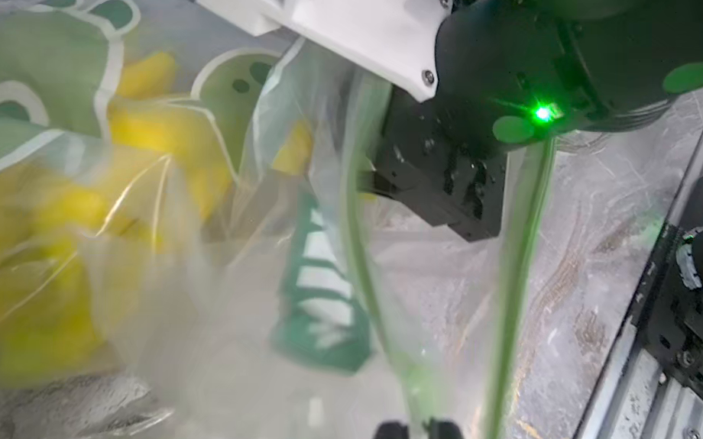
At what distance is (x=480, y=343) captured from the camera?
1.131 ft

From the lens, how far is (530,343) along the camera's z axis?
35.5 centimetres

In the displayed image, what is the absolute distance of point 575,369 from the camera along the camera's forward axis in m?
0.358

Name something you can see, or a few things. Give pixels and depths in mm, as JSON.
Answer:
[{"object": "blurred green zip strip", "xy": [508, 324], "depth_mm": 353}]

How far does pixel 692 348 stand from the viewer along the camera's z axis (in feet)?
1.223

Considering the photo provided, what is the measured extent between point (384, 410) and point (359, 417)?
1.6 cm

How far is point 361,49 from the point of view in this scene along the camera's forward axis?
179mm

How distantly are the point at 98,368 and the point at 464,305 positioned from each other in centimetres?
21.1

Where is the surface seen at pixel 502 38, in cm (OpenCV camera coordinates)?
(5.3, -5.9, 16.8)

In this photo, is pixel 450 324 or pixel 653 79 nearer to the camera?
pixel 653 79

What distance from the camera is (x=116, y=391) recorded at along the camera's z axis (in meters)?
0.284

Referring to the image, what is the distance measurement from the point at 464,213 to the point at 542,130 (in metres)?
0.045

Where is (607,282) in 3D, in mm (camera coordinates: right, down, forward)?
(205, 46, 390)

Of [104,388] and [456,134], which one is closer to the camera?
[456,134]

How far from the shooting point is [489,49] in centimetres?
17.2

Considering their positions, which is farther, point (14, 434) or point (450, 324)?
point (450, 324)

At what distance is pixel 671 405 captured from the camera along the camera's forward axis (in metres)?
0.367

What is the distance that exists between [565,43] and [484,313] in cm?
23.2
